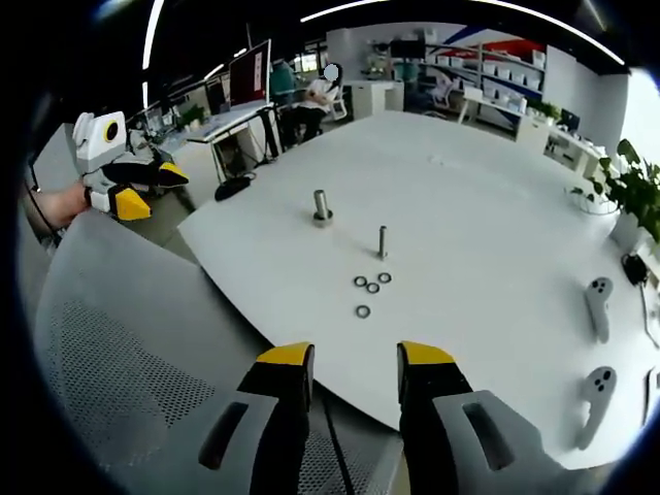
camera-to-pixel (371,298) distance (cm)	28.1
camera-to-pixel (483,376) distance (cm)	18.5
camera-to-pixel (349,85) distance (cm)	286.2
camera-to-pixel (454,347) distance (cm)	21.9
camera-to-pixel (470,223) distance (cm)	36.1
camera-to-pixel (468,402) distance (cm)	4.8
pixel (371,298) → pixel (454,347) length (cm)	12.5
